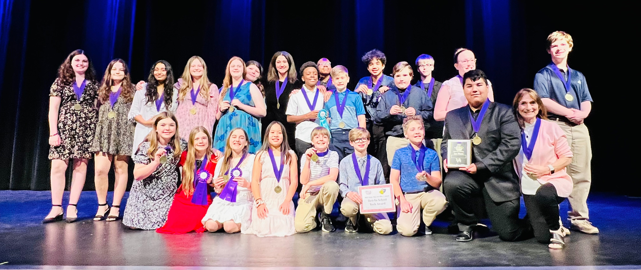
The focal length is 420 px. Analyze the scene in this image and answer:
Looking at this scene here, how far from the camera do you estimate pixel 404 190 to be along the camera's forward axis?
3.47 meters

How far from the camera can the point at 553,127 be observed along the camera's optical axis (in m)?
3.08

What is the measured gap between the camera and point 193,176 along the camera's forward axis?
3703mm

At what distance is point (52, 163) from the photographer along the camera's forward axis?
398 cm

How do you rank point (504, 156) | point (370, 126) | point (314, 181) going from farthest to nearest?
point (370, 126) > point (314, 181) > point (504, 156)

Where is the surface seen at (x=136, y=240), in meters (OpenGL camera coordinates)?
(-1.39, -0.79, -3.15)

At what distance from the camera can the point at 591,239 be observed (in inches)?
122

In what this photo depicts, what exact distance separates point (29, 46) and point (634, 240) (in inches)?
313

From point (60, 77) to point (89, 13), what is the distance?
312cm

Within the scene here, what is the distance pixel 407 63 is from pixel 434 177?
1268 mm

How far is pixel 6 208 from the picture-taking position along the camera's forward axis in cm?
466

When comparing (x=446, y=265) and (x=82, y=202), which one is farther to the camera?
(x=82, y=202)

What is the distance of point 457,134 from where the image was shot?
3.19m

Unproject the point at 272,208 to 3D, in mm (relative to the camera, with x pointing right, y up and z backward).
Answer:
(-405, -622, -3561)

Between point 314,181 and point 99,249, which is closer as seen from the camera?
point 99,249

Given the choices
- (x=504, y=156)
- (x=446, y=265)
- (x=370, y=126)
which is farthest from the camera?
(x=370, y=126)

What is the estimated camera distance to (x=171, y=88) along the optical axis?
4.19m

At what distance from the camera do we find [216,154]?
3807 millimetres

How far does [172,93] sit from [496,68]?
4.64 meters

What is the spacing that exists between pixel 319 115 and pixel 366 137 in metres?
0.57

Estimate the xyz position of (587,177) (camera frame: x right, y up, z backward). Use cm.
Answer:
(223, -35, -349)

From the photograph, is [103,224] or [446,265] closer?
[446,265]

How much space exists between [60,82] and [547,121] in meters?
4.28
